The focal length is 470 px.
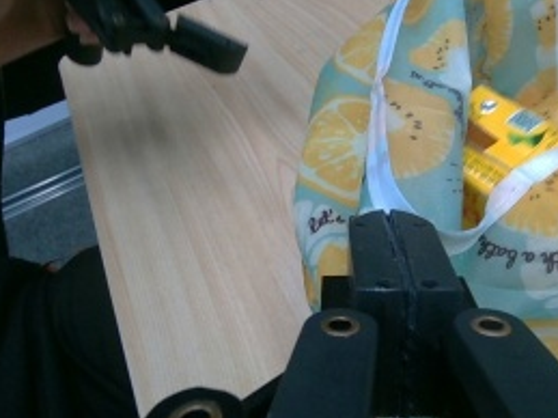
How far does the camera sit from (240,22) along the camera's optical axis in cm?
47.3

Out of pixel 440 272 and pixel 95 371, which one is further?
pixel 95 371

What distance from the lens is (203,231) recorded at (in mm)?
308

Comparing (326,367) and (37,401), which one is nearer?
(326,367)

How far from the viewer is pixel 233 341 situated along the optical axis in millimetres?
252

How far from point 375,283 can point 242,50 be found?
221 mm

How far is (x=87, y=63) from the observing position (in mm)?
356

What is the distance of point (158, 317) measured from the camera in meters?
0.275

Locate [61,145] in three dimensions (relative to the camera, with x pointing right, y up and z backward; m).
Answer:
(-0.668, 0.197, -1.571)

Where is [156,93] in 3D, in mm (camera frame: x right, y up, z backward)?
(-104, 99, -425)

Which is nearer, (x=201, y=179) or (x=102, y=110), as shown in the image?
(x=201, y=179)

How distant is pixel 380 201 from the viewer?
5.25 inches

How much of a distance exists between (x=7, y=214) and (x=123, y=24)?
1.338 m

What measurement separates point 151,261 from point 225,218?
0.052 metres

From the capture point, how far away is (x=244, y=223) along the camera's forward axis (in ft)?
0.992

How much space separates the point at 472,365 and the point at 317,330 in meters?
0.023

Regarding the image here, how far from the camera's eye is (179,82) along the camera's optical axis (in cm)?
42.7

